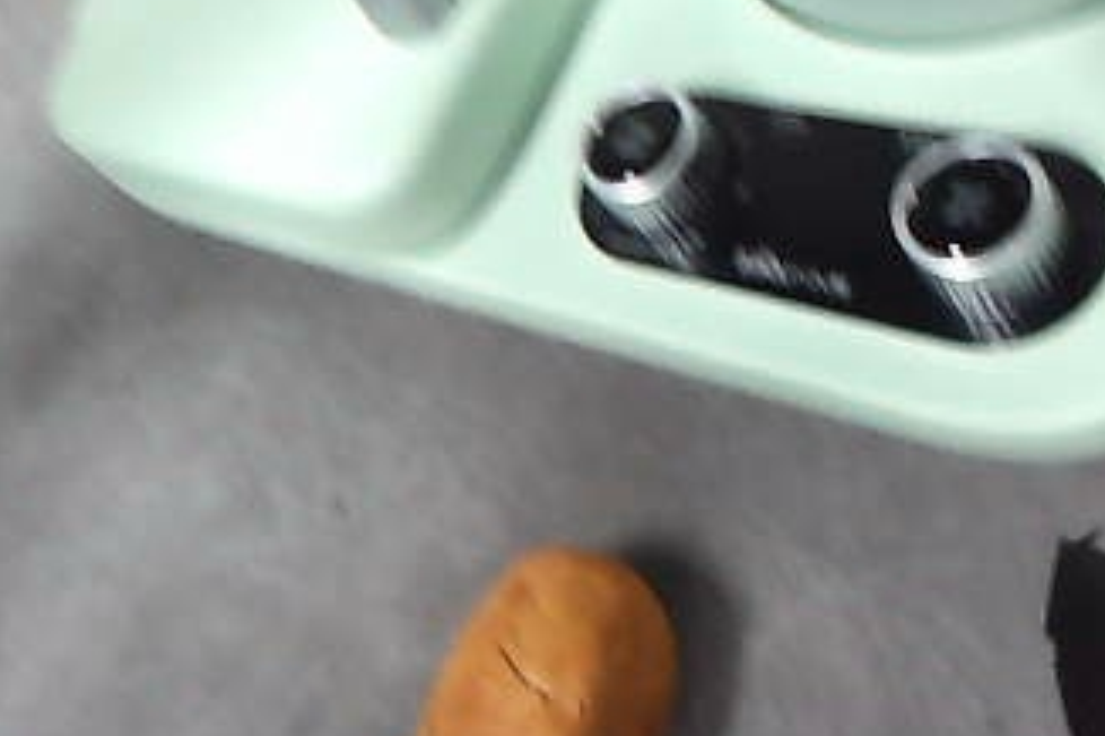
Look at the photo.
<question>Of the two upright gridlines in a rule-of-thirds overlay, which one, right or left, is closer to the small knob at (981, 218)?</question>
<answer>right</answer>
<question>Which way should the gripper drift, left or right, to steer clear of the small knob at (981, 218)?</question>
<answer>left</answer>
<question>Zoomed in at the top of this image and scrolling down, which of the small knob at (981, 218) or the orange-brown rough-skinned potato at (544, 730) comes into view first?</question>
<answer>the small knob</answer>
